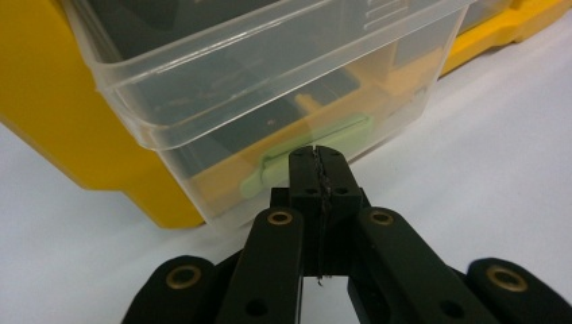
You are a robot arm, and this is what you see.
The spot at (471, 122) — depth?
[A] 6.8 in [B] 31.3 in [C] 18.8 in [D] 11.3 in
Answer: A
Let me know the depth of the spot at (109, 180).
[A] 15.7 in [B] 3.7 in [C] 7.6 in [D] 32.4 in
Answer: B
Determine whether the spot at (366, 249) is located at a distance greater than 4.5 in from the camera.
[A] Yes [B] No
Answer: B
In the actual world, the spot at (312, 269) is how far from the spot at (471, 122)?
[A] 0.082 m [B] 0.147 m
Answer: B
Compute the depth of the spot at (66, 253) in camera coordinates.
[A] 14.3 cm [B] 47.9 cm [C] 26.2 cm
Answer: A
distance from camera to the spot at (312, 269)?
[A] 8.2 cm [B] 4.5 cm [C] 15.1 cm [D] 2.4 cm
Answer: A
